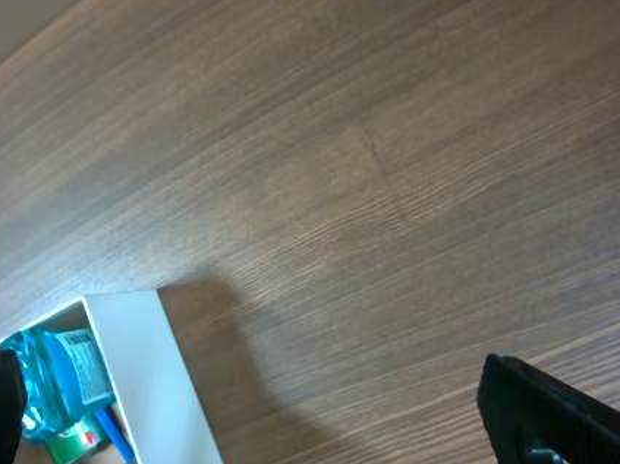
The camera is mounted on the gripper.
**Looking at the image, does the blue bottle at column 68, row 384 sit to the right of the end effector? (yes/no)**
No.

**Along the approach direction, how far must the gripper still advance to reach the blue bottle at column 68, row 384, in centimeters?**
18.2 cm.

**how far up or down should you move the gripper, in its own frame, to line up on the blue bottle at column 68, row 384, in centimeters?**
19.1 cm down.

